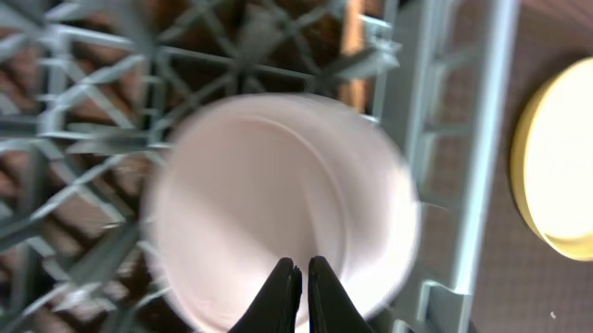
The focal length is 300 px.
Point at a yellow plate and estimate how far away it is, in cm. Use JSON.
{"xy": [552, 141], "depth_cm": 28.3}
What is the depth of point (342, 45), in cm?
20.8
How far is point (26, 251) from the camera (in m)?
0.16
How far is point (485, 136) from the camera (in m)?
0.14
